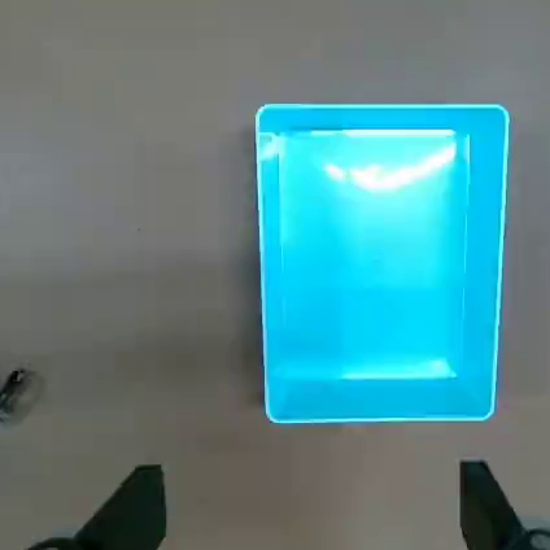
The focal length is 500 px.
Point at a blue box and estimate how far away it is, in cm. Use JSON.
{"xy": [384, 196], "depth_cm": 58.3}
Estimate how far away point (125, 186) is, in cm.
57.3
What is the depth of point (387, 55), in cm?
55.4
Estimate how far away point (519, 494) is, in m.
0.65
